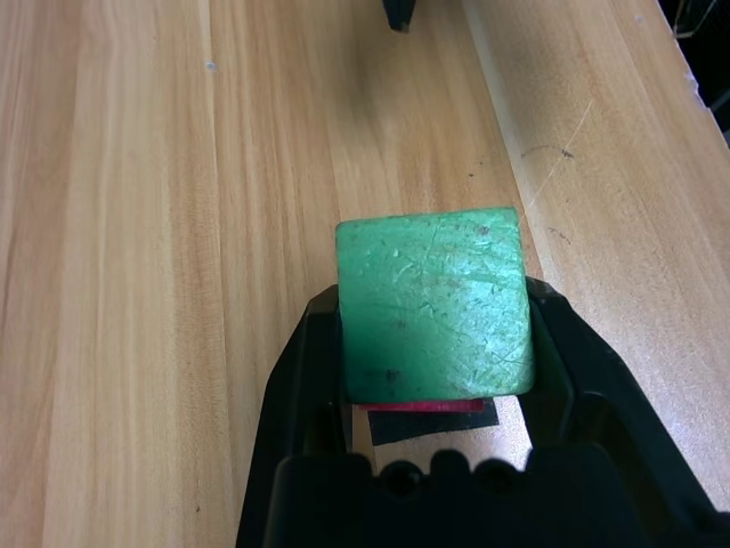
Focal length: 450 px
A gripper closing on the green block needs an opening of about 0.040m.
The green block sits 0.098m from the camera.
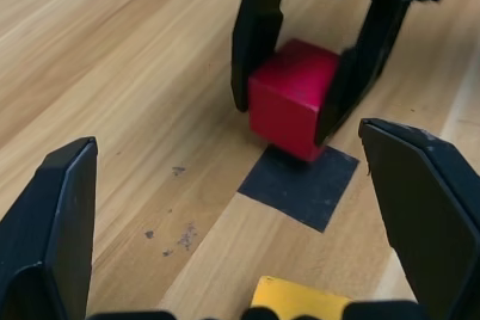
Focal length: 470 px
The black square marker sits 0.257m from the camera.
